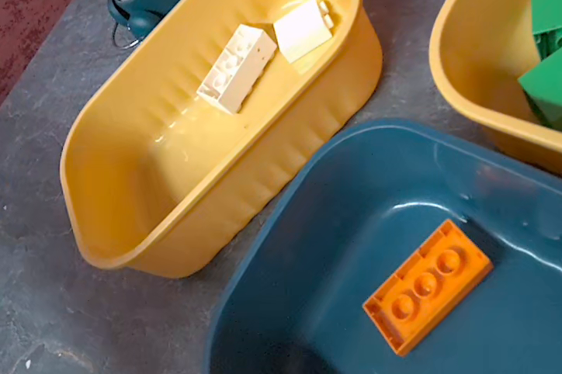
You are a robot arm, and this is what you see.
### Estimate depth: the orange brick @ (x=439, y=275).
About 26.9cm from the camera.

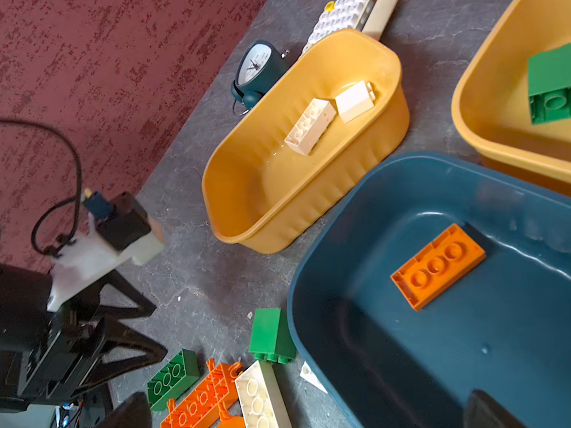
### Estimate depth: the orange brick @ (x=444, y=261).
About 24.4cm from the camera.

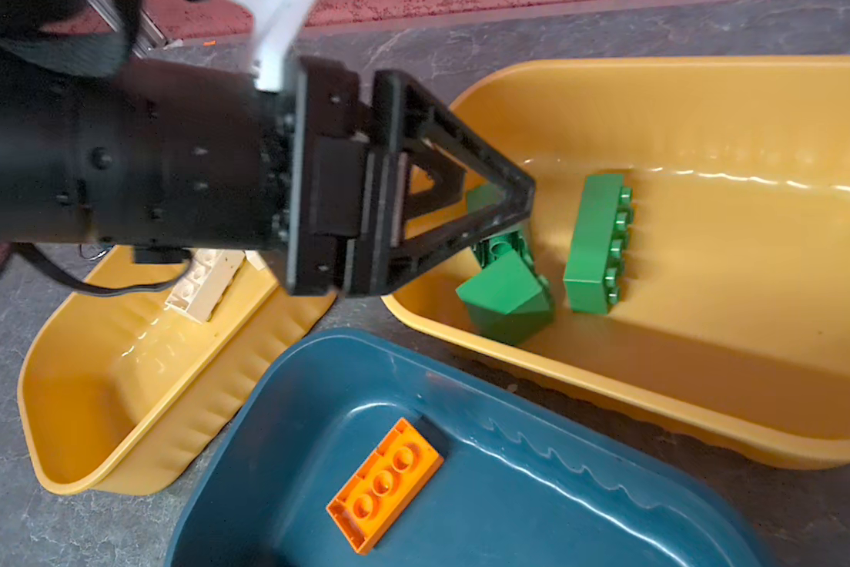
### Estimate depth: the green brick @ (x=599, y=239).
About 26.6cm from the camera.

